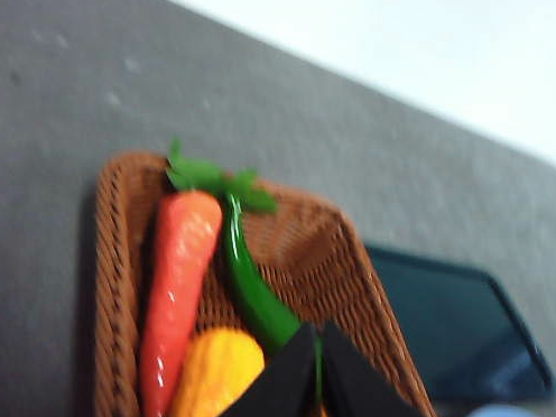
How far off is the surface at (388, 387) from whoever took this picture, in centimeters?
9.0 centimeters
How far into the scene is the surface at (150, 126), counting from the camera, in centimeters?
48.2 centimeters
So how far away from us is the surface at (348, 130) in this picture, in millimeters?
692 millimeters
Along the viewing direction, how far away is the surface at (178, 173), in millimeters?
342 millimeters
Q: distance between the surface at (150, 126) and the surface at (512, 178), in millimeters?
704 millimeters
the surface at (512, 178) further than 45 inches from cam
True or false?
false
